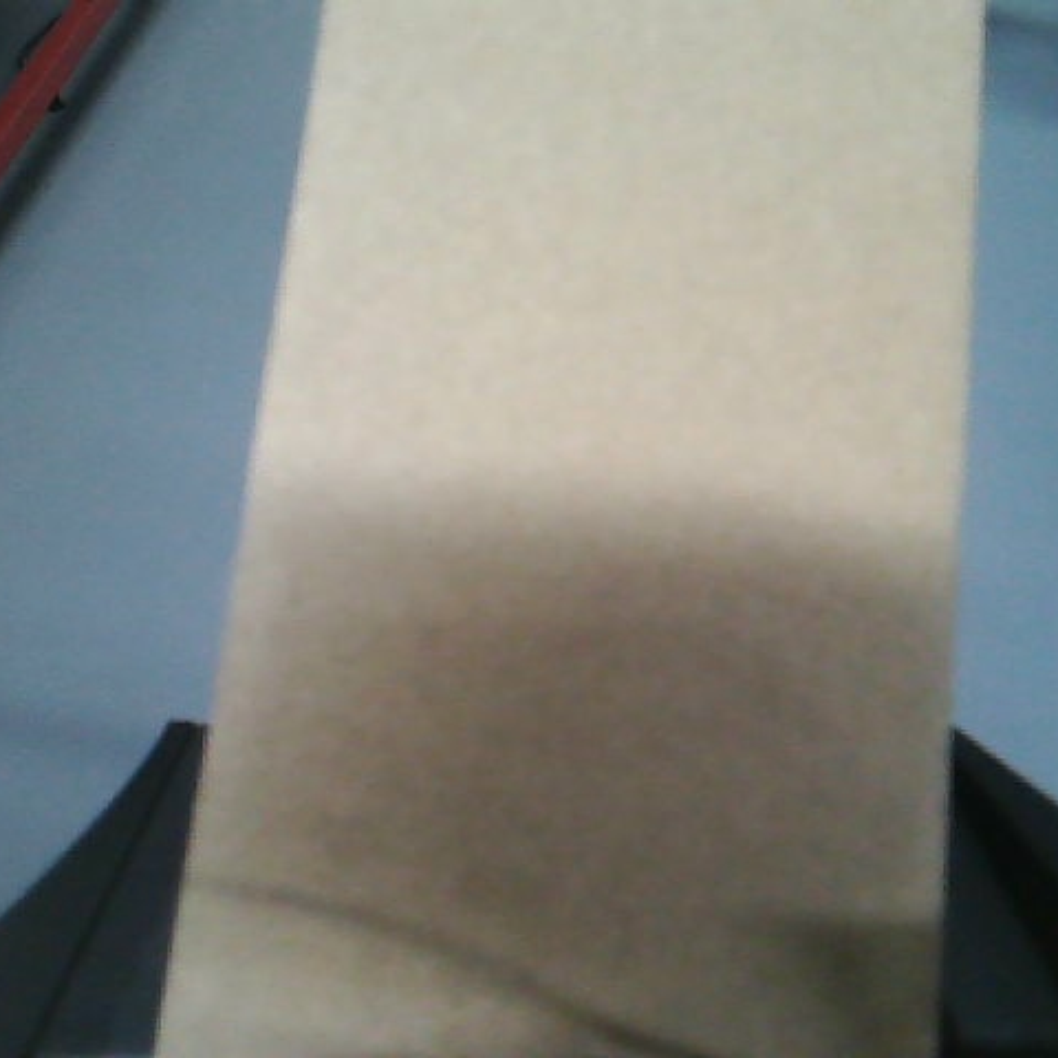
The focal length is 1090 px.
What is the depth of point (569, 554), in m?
0.090
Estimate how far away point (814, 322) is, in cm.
9.2
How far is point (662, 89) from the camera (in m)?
0.097
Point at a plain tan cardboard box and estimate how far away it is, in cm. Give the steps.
Pixel: (574, 776)
Edges: (248, 514), (955, 547)
Apparent span = sqrt((955 - 248)^2 + (547 - 514)^2) = 708 px
True span ≈ 5.9 cm
Depth = focal length * true span / apparent span = 1090 * 5.9 / 708 = 9.1 cm
